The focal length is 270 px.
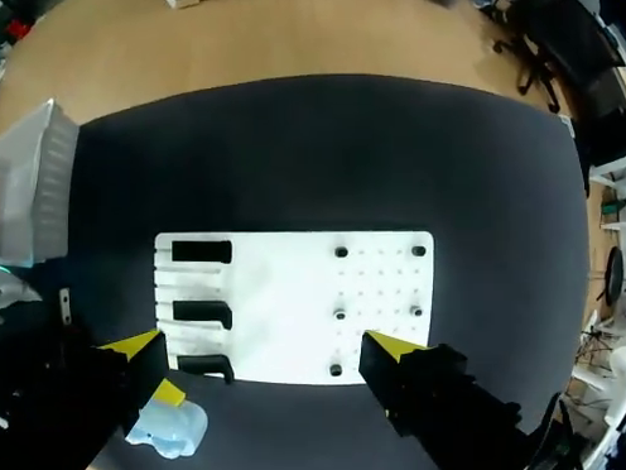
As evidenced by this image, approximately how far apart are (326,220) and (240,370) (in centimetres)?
18.2

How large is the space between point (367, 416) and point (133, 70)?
5.833 feet

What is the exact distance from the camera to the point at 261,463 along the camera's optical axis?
0.25 m

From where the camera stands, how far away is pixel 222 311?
230 millimetres

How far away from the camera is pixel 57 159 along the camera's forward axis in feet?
0.77

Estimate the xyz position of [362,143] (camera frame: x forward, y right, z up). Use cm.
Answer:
(27.1, 5.5, 9.7)

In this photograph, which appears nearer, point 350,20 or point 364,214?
point 364,214

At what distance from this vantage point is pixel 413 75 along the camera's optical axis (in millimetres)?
1047

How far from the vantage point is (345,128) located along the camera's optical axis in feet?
0.89

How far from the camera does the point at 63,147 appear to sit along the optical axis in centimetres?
24.4

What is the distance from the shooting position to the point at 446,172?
10.62 inches

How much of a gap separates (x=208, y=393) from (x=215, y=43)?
4.893ft

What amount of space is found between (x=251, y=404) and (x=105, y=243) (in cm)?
26.8

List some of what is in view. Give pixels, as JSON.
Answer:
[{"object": "case", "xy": [171, 425]}]

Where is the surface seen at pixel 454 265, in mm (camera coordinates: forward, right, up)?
(263, 157, -32)

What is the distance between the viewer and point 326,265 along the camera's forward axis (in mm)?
258

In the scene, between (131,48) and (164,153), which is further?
(131,48)
